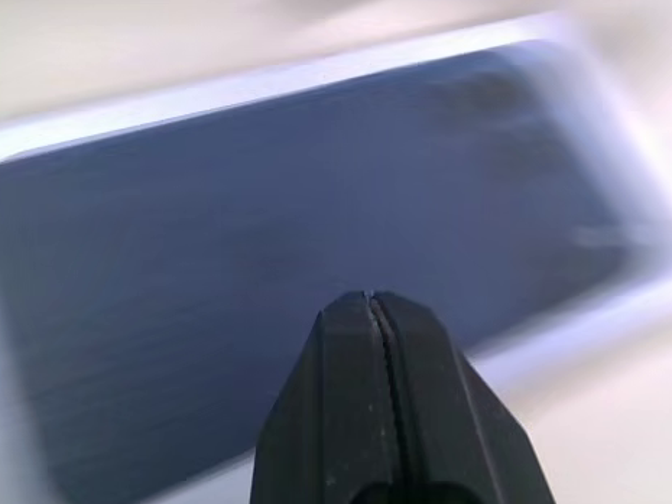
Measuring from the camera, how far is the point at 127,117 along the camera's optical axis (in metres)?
0.126

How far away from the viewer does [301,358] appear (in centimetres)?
7.5

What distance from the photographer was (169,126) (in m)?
0.125

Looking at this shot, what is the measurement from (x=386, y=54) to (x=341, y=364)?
11.7 cm

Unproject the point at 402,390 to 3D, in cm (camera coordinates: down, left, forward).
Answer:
(1.7, -0.8, 6.8)

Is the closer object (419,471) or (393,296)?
(419,471)

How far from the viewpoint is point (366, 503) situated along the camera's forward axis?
0.057m

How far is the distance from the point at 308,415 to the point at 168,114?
0.285ft

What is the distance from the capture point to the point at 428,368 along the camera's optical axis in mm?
70

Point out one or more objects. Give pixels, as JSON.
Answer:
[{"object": "lid", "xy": [298, 244]}]

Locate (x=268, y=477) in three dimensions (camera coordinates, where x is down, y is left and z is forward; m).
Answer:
(0.025, 0.007, 0.061)

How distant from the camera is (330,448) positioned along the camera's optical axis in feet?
0.196

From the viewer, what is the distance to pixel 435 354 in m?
0.073

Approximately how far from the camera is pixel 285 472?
0.199 feet

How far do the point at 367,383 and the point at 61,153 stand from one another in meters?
0.084
